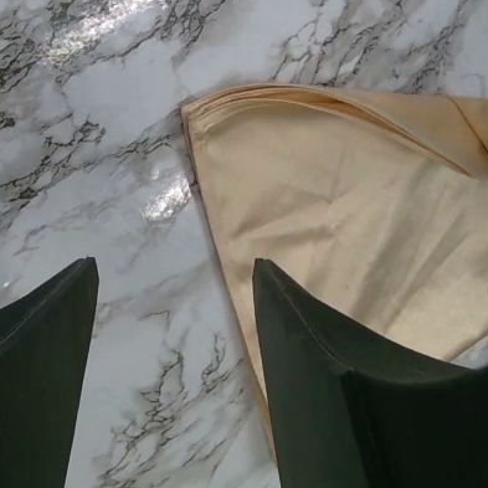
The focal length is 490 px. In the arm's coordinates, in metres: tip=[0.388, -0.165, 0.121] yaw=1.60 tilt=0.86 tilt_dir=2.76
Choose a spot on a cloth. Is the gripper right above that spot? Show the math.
Cloth: at (375, 195)
Spot straight below the gripper: (92, 227)
Gap right in the picture ≈ 0.186 m
Gap up in the picture ≈ 0.010 m
Picture right, in the arm's axes = (cos(yaw), sin(yaw)) = (cos(1.60), sin(1.60)) = (-0.029, 1.000)
Picture up, in the arm's axes = (-sin(yaw), cos(yaw)) = (-1.000, -0.029)
Move = gap right · picture right + gap up · picture up = 0.186 · (-0.029, 1.000) + 0.010 · (-1.000, -0.029) = (-0.015, 0.186) m
Target = tip + move = (0.388, -0.165) + (-0.015, 0.186) = (0.373, 0.021) m
Distance to move = √((-0.015)² + 0.186²) = 0.187 m
Lined up (within 0.02 m)? 0.187 ≥ 0.02, so no
